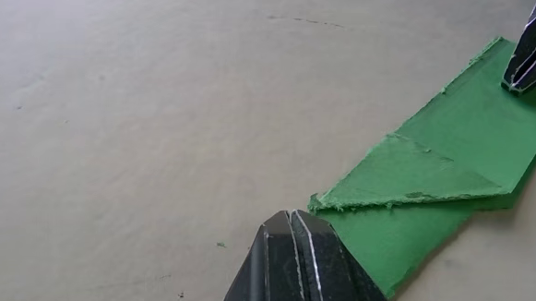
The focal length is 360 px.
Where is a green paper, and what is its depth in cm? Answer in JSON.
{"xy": [459, 159], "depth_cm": 11.9}
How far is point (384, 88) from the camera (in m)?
0.138
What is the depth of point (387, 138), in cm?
12.3
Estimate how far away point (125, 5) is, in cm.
15.7
